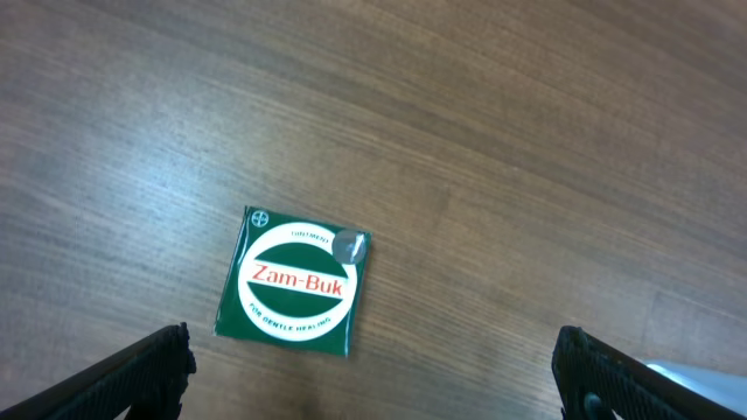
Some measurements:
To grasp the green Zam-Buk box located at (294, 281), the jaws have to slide left.
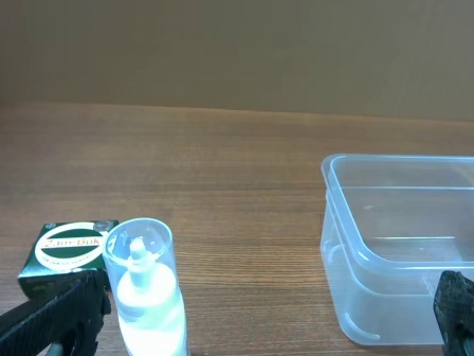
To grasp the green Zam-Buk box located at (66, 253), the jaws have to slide left.
